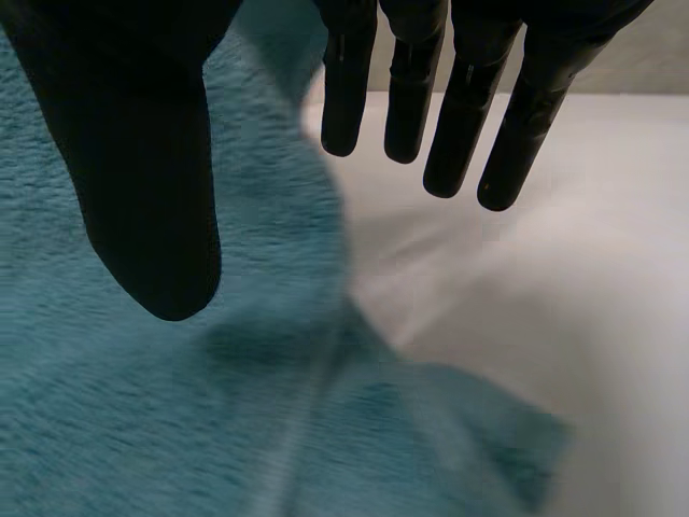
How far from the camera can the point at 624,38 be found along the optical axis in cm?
52.9

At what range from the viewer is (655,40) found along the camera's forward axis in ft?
1.673
